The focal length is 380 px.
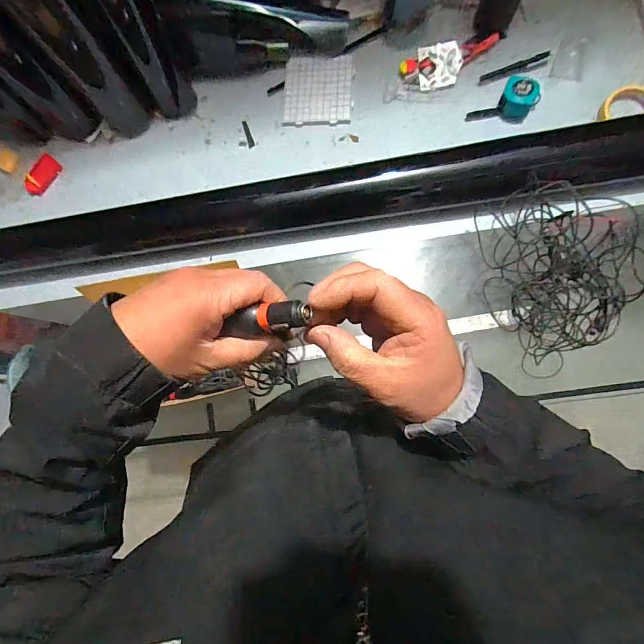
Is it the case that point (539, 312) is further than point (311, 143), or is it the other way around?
point (311, 143)

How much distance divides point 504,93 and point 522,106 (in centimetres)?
4.4

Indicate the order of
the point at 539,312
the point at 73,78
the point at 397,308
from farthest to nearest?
the point at 73,78
the point at 539,312
the point at 397,308

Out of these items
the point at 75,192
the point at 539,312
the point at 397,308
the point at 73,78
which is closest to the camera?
the point at 397,308

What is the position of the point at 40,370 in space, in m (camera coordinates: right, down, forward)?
(-0.178, 0.031, 0.231)

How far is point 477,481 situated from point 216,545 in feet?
0.609

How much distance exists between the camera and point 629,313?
4.899ft

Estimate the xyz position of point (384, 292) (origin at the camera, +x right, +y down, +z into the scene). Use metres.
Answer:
(0.038, -0.017, 0.244)

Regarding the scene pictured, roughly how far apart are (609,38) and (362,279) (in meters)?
0.956

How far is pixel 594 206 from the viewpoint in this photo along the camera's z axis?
71.3 centimetres

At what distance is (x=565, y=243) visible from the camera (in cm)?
69.7

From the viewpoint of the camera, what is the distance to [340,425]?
13.63 inches

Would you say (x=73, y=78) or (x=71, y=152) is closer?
(x=73, y=78)

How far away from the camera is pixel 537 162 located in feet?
2.262

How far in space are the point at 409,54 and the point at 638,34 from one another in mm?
441

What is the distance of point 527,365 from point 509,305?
0.117 metres

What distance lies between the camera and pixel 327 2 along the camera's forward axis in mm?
841

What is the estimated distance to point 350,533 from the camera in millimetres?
232

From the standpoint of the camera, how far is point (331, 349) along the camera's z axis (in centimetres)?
25.6

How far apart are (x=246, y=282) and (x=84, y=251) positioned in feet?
3.059

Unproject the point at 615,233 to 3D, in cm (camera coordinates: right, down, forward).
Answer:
(50.5, -14.9, 70.1)

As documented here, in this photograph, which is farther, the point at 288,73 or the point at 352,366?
the point at 288,73

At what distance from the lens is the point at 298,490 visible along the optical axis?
273mm
